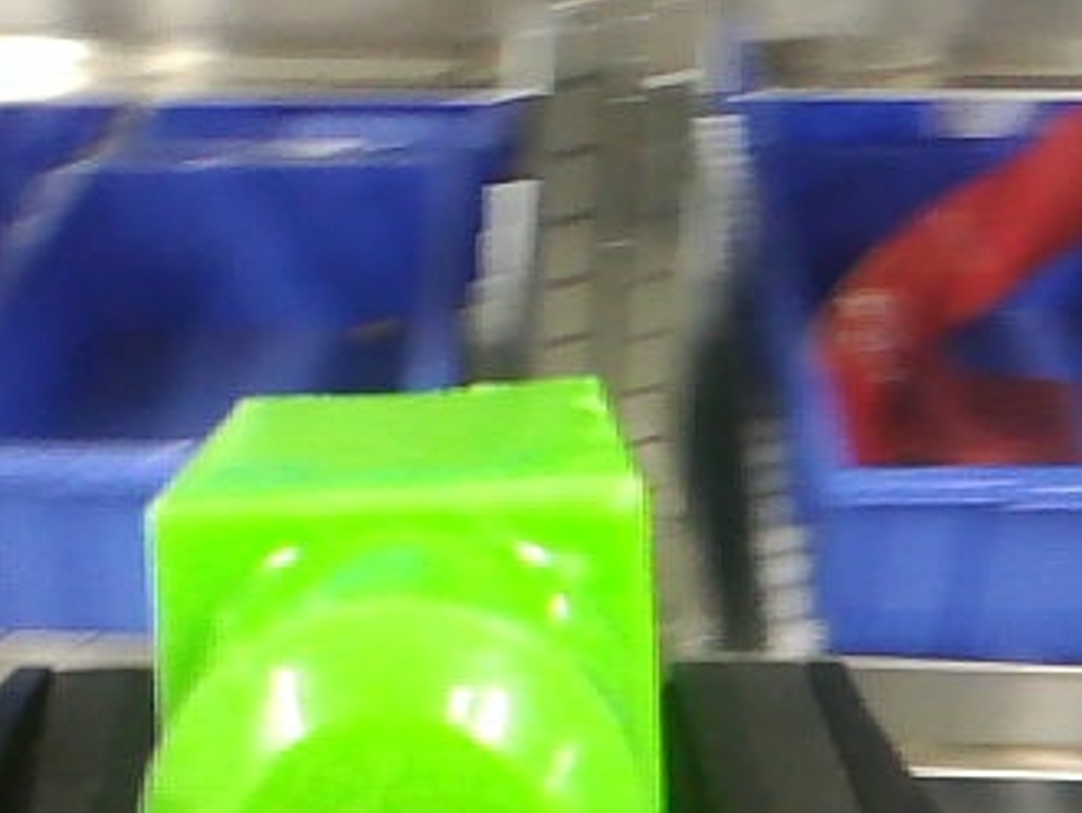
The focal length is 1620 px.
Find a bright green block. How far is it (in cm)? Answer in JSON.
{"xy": [408, 808], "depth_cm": 9.0}
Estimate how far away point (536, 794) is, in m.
0.092
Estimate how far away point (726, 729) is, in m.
0.103
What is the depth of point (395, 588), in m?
0.099
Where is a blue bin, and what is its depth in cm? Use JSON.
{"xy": [172, 286], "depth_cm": 100.8}
